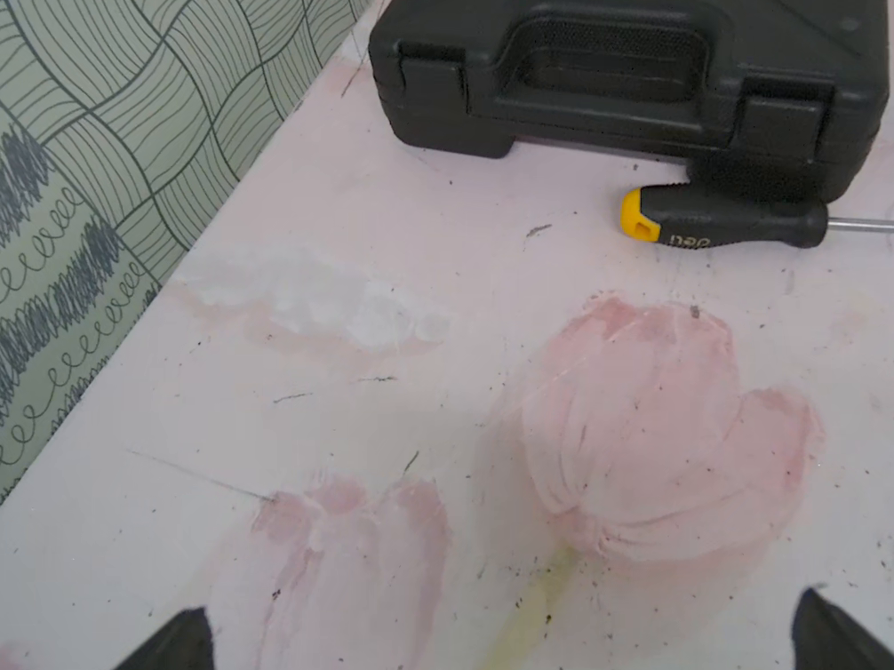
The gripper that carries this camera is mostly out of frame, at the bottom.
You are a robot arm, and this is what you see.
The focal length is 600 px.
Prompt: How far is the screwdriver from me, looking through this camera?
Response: The camera is separated from the screwdriver by 25.9 cm.

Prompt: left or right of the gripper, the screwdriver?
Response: To grasp the screwdriver, the jaws have to slide right.

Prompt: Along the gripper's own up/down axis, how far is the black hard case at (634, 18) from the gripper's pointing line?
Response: Seen from the wrist camera, the black hard case sits off the gripper axis vertically, at 7.4 cm up.

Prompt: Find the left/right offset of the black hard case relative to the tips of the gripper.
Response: The side offset from the fingertips to the black hard case works out to 5.8 cm right.

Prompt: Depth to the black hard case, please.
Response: The scene depth at the black hard case is 26.9 cm.

